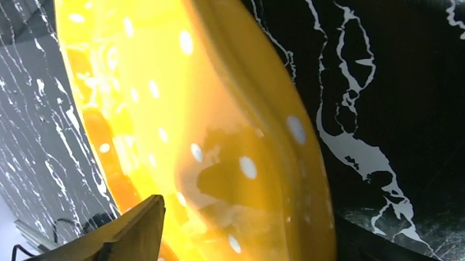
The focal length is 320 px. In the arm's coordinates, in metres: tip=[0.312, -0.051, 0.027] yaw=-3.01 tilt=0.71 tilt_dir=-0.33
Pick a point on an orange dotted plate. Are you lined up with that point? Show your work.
Orange dotted plate: at (194, 116)
Where the gripper would land if it went straight down: (229, 202)
Gap right in the picture: about -0.008 m
Gap up in the picture: about 0.045 m
Picture right, in the arm's axes = (cos(yaw), sin(yaw)) = (cos(-3.01), sin(-3.01)) = (-0.991, -0.131)
Picture up, in the arm's axes = (-sin(yaw), cos(yaw)) = (0.131, -0.991)
Move = gap right * picture right + gap up * picture up = -0.008 * (-0.991, -0.131) + 0.045 * (0.131, -0.991) = (0.014, -0.044) m
New position = tip + move = (0.312, -0.051) + (0.014, -0.044) = (0.326, -0.095) m
Length of the move = sqrt(0.014^2 + (-0.044)^2) = 0.046 m
Lined up (within 0.02 m)? 0.046 >= 0.02, so no
